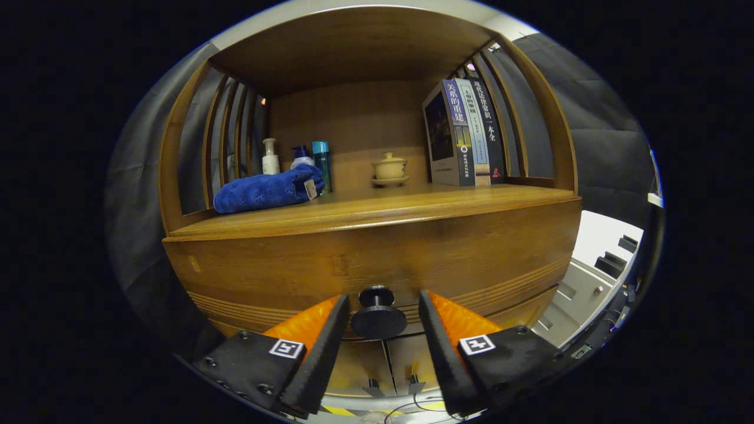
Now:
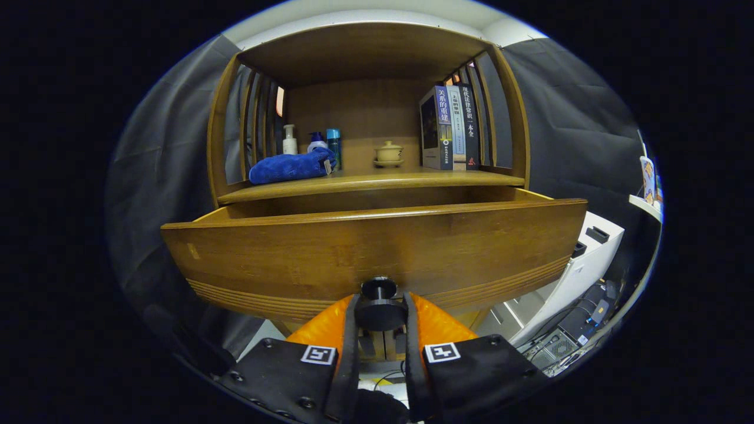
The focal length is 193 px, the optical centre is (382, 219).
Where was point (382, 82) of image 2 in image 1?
[376, 85]
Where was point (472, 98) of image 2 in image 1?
[486, 94]
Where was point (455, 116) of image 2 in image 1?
[471, 116]
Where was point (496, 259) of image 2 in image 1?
moved
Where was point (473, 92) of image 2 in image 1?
[487, 88]
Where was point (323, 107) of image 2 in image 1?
[308, 117]
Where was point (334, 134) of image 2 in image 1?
[322, 148]
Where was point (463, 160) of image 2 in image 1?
[486, 171]
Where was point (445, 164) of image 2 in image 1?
[465, 177]
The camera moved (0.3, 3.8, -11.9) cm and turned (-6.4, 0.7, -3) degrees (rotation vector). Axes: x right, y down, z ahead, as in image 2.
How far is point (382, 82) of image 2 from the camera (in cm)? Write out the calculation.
Same point in image 1: (376, 85)
Lens distortion: too large to triangulate
Depth ~ 51.9 cm
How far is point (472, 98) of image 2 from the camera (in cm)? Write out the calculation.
Same point in image 1: (486, 94)
Lens distortion: too large to triangulate
Depth ~ 36.9 cm
